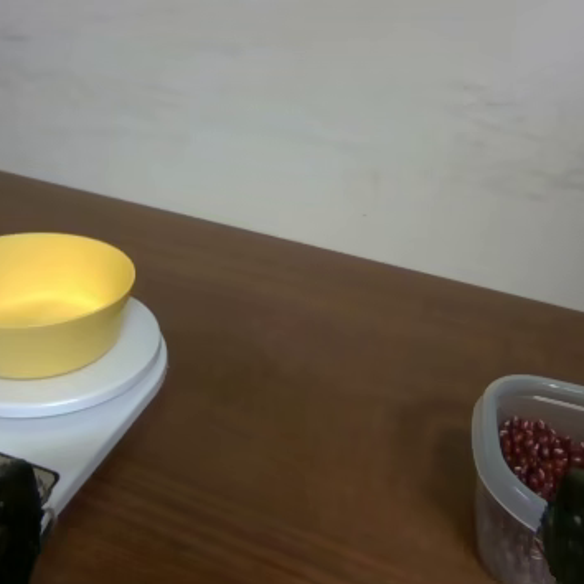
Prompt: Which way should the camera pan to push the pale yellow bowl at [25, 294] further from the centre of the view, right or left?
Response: right

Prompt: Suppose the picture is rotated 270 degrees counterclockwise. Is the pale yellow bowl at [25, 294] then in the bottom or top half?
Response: top

